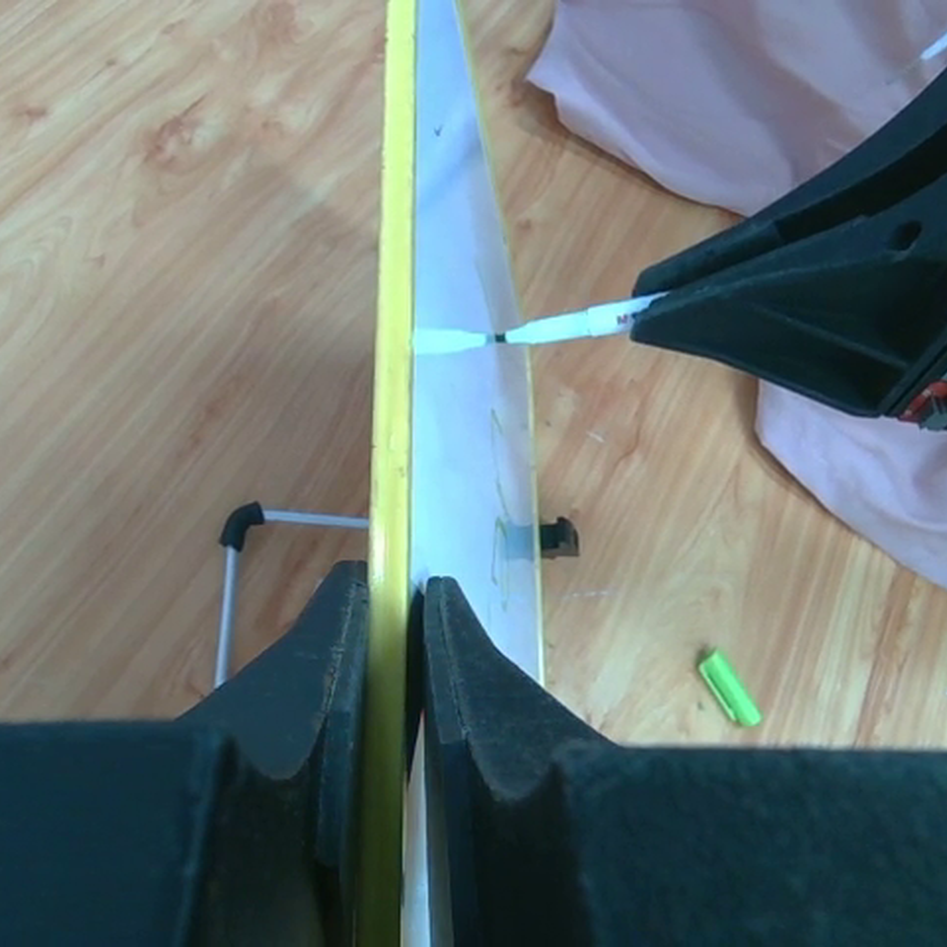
measured depth of the white marker at (602, 320):
10.9 inches
the green marker at (719, 675) distance from fingertips:
13.2 inches
left or right the white marker at (602, 320):
Right
